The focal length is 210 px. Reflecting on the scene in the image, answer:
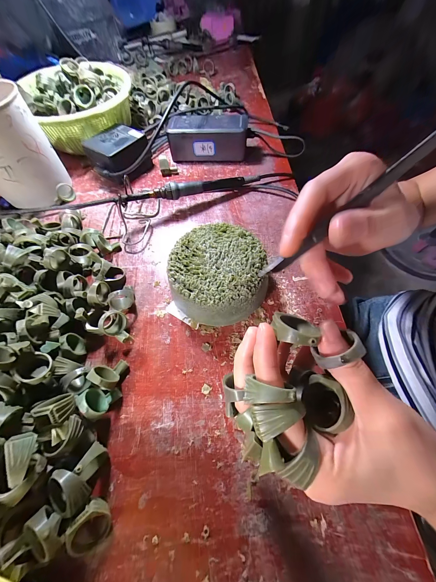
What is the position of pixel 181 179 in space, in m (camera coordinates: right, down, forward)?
(-0.061, -0.189, 0.358)

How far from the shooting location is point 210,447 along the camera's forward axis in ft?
0.565

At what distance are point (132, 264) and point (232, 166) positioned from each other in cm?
24.4

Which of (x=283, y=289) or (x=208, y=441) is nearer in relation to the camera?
(x=208, y=441)

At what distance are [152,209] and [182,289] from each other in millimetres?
181

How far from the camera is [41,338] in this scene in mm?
192

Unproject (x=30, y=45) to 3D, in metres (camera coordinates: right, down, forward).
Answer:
(-0.384, -0.503, 0.434)

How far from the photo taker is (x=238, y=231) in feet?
0.746

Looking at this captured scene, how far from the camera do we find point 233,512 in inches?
5.98

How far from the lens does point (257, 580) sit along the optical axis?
13.6 cm

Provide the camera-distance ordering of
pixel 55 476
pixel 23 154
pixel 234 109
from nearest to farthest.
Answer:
1. pixel 55 476
2. pixel 23 154
3. pixel 234 109

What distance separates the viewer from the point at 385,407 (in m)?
0.102

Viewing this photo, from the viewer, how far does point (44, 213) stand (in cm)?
32.5

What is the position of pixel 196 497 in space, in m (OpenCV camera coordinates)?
(-0.016, 0.154, 0.158)

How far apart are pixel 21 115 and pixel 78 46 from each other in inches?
20.38

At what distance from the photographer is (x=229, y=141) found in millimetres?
339

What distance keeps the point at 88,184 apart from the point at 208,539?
18.38 inches

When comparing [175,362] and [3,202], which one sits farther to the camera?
[3,202]

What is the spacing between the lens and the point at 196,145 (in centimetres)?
34.8

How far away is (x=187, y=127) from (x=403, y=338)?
0.445 metres

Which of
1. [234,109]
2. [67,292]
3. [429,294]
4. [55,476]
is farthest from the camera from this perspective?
[234,109]

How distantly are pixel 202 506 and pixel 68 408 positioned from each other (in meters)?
0.124
